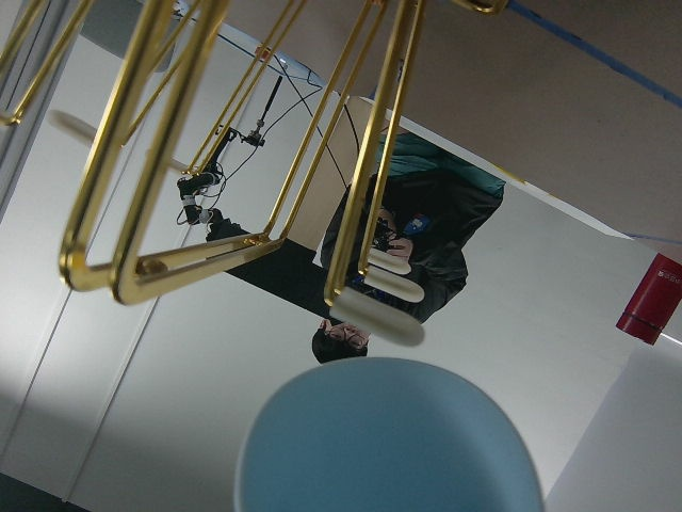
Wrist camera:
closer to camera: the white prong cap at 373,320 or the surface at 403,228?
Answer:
The white prong cap at 373,320
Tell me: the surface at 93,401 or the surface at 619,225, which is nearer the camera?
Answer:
The surface at 619,225
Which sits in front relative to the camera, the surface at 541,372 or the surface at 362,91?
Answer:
The surface at 362,91
